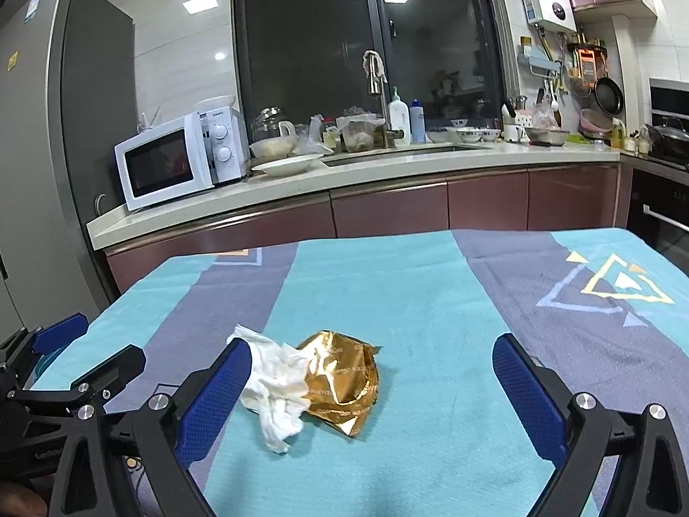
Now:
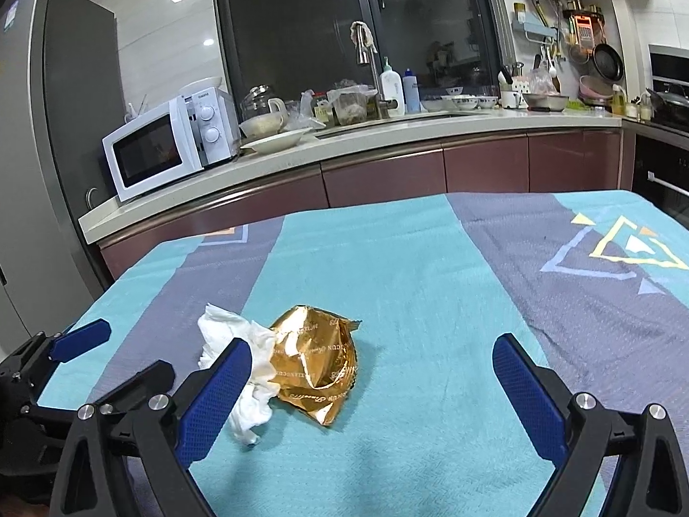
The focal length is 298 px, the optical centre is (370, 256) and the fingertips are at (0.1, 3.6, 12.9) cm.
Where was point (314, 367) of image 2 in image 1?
[339, 385]
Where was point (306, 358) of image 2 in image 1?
[332, 377]
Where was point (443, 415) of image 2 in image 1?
[452, 428]
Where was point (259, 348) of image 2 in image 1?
[290, 367]
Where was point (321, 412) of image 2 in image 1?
[347, 425]
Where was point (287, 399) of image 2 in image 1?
[315, 413]
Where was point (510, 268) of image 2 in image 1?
[509, 302]
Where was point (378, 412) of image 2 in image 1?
[396, 425]
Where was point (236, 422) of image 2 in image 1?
[269, 433]
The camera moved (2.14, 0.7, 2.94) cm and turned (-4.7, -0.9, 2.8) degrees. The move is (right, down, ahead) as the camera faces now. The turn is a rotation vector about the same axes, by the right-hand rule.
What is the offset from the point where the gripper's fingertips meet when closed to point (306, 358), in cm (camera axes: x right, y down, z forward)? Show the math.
Match in image 1: (332, 377)
Lens distortion: small
With the camera's turn undone = (332, 377) rotated by (4.7, 0.9, -2.8) degrees = (343, 351)
Parallax in x = 343 - 306 = 37 px
Pixels from centre = 343 - 370 = -27 px
Depth = (focal length * move right - pixels from centre * move ahead) / parallax = (298 * 2.14 - (-27) * 2.94) / 37 = (637.72 - (-79.38)) / 37 = 717.1 / 37 = 19.4 cm
Right of the camera: about -4.5 cm
Down from the camera: about 7.0 cm
From the fingertips = (right, down, depth) - fingertips = (-4.5, 7.0, 19.4) - (0.1, 3.6, 12.9) = (-4.6, 3.4, 6.5) cm
If I closed now, would that point be between the fingertips? no
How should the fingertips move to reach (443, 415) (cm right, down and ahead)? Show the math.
Match in image 1: (452, 428)
Lens distortion: too large to triangulate
Depth by eye: about 15.0 cm
Right of the camera: about 4.1 cm
Down from the camera: about 9.1 cm
From the fingertips = (right, down, depth) - fingertips = (4.1, 9.1, 15.0) - (0.1, 3.6, 12.9) = (4.0, 5.5, 2.1) cm
If I closed now, would that point be between the fingertips? no
